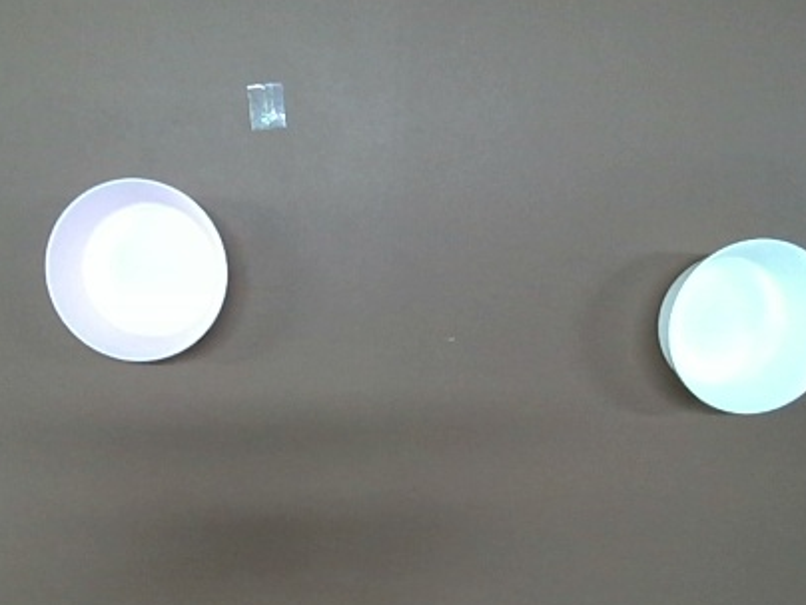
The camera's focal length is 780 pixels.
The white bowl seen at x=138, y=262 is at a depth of 54 centimetres.
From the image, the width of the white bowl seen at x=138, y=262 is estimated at 12 centimetres.
